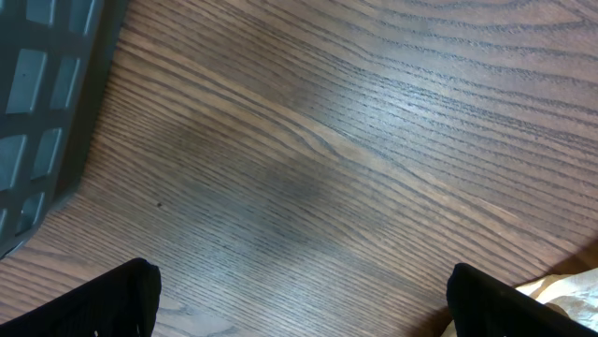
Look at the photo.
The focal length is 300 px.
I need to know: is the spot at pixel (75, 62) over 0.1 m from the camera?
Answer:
yep
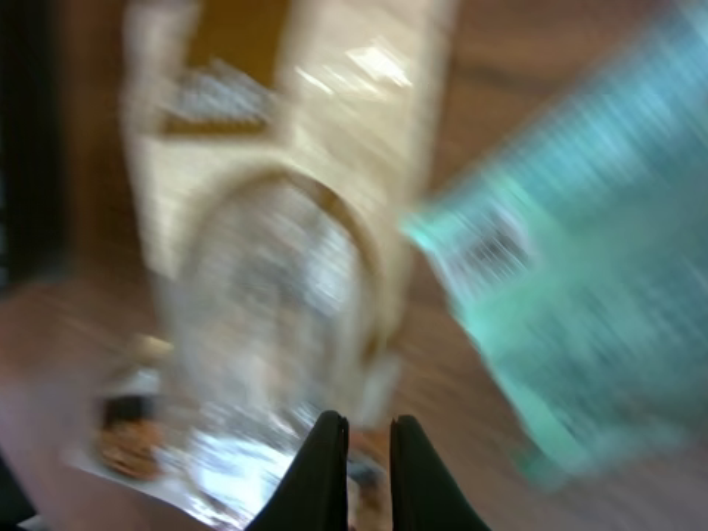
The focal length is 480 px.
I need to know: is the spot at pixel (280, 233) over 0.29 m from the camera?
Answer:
nope
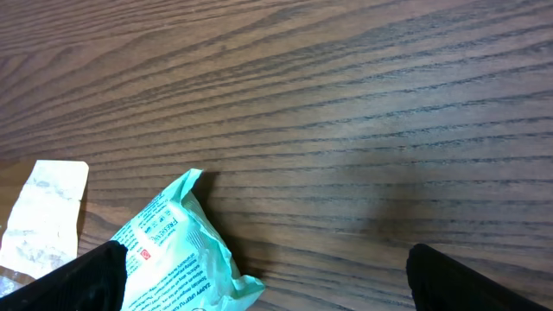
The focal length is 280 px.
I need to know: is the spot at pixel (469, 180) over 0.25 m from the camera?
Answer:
nope
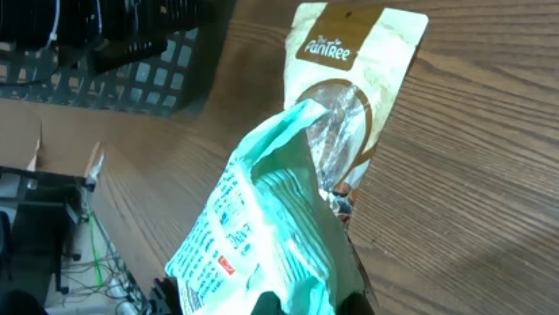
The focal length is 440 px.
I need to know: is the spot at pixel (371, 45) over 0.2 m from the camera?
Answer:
yep
